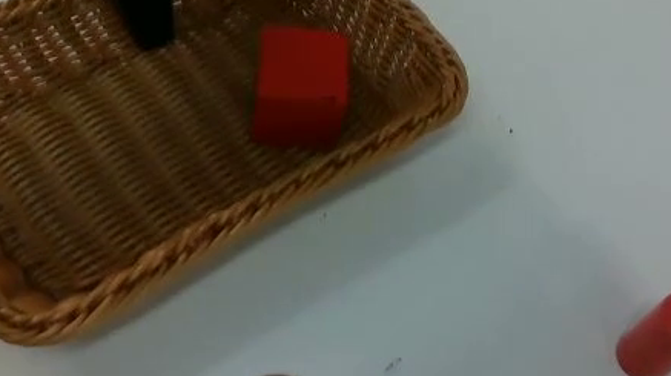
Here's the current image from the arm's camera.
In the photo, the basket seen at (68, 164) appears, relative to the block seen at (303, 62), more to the left.
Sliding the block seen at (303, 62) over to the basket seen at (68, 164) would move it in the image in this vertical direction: down.
